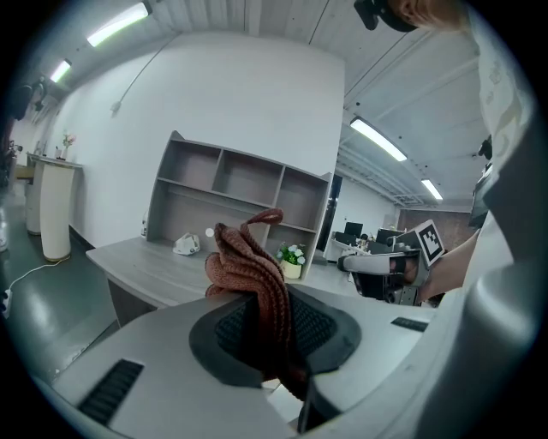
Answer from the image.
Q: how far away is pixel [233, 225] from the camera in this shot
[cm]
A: Approx. 71.8 centimetres.
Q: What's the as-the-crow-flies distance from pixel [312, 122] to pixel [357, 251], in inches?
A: Approx. 110.4 inches.
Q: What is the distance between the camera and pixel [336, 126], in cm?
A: Approx. 78.2 centimetres.
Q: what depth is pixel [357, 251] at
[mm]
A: Approx. 2569 millimetres.
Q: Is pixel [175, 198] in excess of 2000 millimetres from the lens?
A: Nope.
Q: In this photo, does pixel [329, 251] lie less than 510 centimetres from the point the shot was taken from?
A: Yep.
